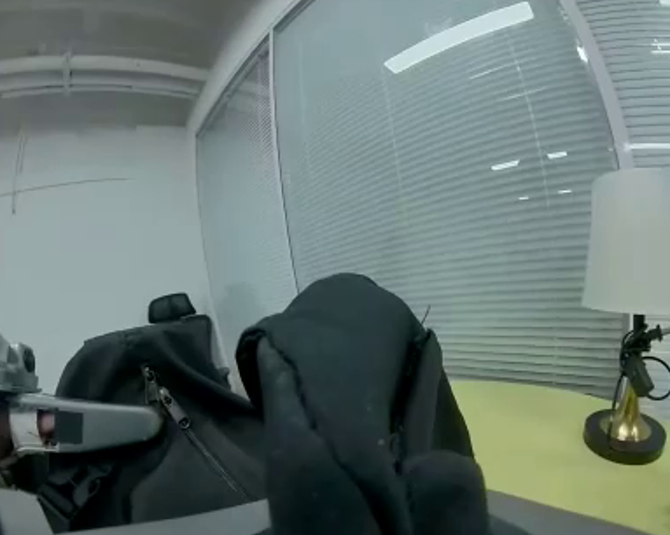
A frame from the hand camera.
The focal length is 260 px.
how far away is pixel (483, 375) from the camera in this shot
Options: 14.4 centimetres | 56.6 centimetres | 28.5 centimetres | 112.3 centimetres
56.6 centimetres
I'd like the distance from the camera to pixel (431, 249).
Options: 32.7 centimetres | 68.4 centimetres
68.4 centimetres
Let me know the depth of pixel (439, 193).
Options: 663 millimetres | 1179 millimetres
663 millimetres
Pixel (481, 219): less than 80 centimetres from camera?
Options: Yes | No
Yes
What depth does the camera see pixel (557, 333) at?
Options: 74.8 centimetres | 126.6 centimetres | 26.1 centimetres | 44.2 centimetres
44.2 centimetres
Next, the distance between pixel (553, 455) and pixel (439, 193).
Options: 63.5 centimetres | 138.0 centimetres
63.5 centimetres
